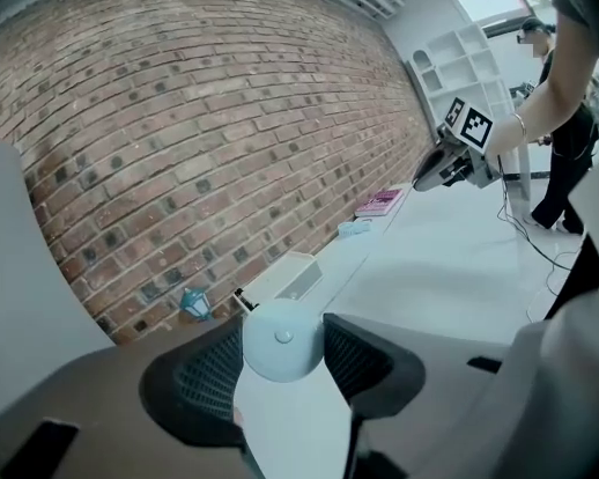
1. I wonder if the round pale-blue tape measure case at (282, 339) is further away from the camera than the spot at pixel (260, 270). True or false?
false
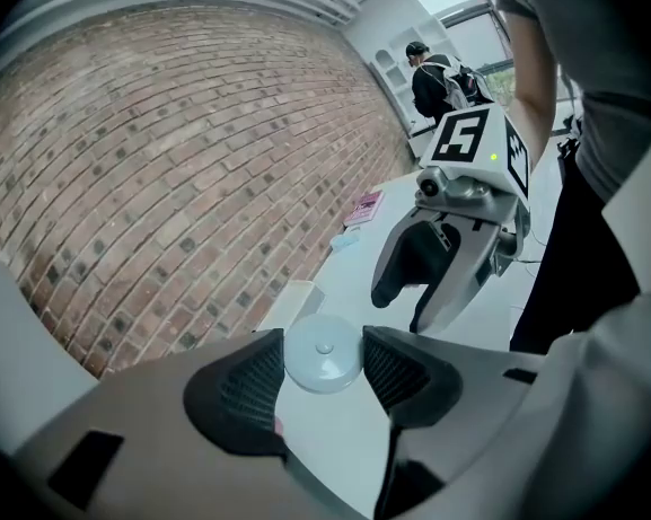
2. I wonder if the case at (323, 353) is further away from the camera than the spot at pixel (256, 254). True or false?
false
